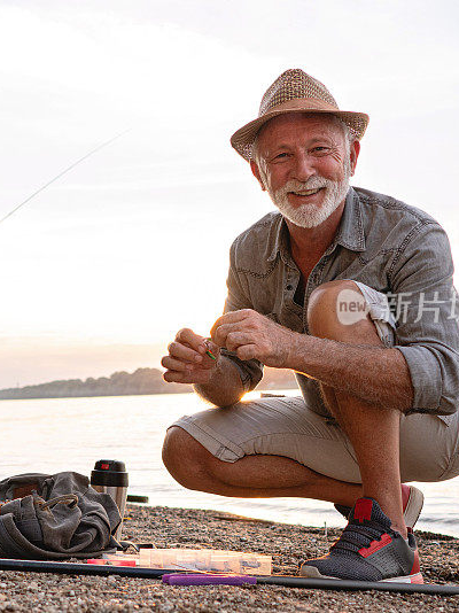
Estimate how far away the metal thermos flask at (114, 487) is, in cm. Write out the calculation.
Endpoints: (121, 461), (115, 538)
Actual size ≈ 34.8 cm
Apparent size = √((121 − 115)² + (538 − 461)²) = 77 px
Focal length ≈ 800 px
Depth = focal length × actual size / apparent size = 800 × 34.8 / 77 = 361.6 cm
